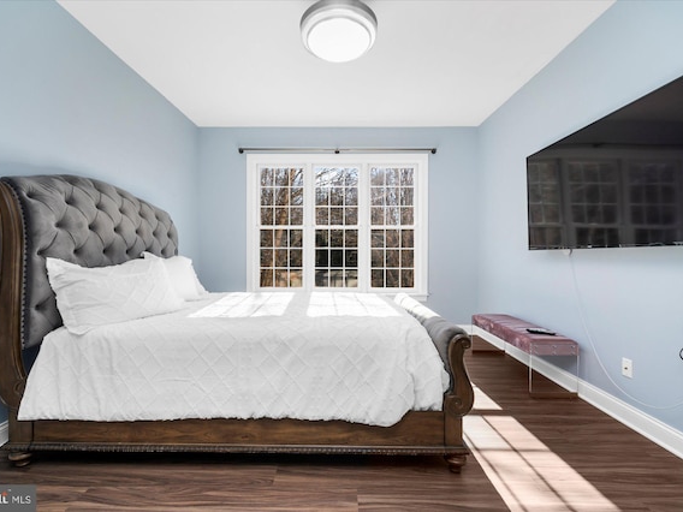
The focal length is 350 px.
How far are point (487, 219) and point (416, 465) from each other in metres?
3.08

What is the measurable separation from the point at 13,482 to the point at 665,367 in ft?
10.5

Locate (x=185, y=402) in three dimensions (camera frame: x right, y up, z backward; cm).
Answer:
(-72, -67, -162)

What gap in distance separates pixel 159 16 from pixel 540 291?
3.49 m

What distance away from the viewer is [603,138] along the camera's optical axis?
85.5 inches

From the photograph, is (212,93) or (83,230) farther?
(212,93)

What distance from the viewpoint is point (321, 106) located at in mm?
3670

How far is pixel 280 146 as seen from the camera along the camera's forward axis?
14.0 ft

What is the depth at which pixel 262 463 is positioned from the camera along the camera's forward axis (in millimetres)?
1696

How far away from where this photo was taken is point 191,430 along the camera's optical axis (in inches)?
64.8

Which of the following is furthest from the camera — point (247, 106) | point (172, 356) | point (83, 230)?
point (247, 106)

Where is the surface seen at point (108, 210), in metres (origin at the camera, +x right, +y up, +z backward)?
(-1.53, 0.30, -2.30)

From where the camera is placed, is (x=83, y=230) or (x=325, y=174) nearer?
(x=83, y=230)

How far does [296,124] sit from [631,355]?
147 inches

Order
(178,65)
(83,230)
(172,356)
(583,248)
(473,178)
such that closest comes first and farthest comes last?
(172,356), (83,230), (583,248), (178,65), (473,178)

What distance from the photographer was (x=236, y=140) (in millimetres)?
4300

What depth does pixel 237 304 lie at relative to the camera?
237cm

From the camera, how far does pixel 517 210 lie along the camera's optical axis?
3416mm

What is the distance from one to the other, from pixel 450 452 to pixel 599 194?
1.80 meters

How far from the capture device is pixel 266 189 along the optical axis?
443 cm

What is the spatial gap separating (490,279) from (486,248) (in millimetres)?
368

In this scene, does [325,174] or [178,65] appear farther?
[325,174]

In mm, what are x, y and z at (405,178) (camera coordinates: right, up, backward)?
(805, 970, -4427)
